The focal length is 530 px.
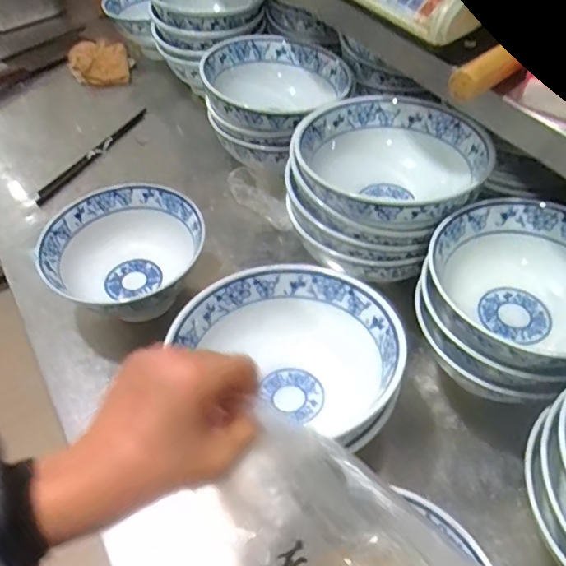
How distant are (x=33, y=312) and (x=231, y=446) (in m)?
0.512

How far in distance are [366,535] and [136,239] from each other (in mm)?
477

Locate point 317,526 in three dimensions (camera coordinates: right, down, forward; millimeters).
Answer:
(24, 166, 363)

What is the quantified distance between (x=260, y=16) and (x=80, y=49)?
40.8 cm

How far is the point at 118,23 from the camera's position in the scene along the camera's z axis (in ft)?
3.223

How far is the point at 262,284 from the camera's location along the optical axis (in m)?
0.562

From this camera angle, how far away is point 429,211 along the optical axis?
525 millimetres

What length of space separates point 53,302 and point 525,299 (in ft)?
1.877

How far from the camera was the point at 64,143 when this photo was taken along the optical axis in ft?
2.926

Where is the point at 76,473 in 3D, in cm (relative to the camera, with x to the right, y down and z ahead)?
(-10.3, 9.5, 26.5)

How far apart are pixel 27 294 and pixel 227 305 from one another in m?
0.337

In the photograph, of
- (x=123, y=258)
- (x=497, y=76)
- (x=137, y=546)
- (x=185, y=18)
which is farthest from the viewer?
(x=185, y=18)

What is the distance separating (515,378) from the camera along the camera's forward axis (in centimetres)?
47.6

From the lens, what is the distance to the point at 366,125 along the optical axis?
26.04 inches

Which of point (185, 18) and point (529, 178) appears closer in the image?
point (529, 178)

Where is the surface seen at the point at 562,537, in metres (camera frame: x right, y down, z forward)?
(0.218, 0.199, 0.415)

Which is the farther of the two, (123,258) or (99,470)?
(123,258)

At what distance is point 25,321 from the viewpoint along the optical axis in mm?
697

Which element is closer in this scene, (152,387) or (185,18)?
(152,387)

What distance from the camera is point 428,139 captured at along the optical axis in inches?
25.64

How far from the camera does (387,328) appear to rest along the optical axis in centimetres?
50.4

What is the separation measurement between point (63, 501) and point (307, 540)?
0.175 m

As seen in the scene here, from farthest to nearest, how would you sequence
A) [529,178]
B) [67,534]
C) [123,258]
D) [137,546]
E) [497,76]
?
1. [123,258]
2. [529,178]
3. [137,546]
4. [497,76]
5. [67,534]
